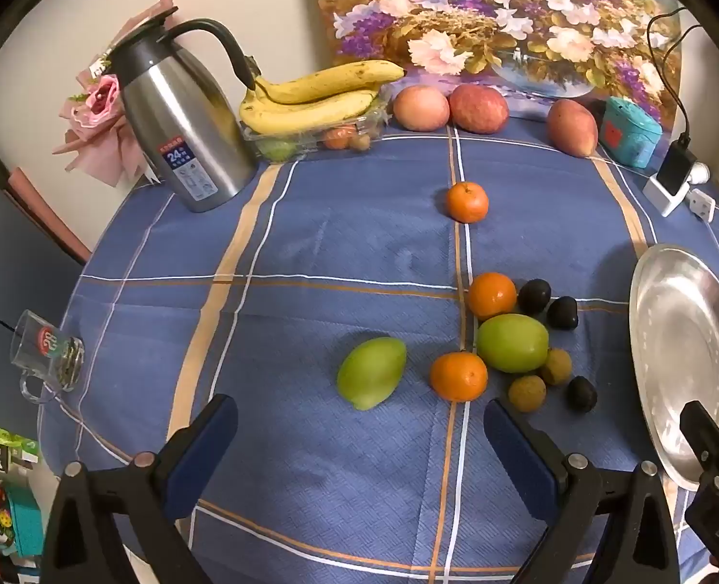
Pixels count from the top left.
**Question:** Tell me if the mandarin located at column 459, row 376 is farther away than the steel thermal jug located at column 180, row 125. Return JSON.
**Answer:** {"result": false}

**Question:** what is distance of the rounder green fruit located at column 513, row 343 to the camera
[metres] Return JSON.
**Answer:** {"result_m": 0.163}

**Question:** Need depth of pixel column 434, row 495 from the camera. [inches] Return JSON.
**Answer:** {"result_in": 6.0}

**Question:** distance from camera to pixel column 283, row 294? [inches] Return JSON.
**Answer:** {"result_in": 9.9}

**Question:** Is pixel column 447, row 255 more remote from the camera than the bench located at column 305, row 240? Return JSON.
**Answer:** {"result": false}

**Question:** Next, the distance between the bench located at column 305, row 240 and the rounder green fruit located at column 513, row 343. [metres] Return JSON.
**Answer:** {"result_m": 0.202}

